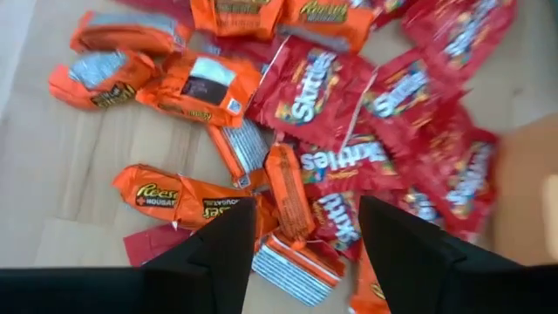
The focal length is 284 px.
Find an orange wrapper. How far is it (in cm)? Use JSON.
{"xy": [292, 194], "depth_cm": 18.0}
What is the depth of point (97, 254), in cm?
19.6
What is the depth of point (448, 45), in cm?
21.6
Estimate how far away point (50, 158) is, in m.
0.20
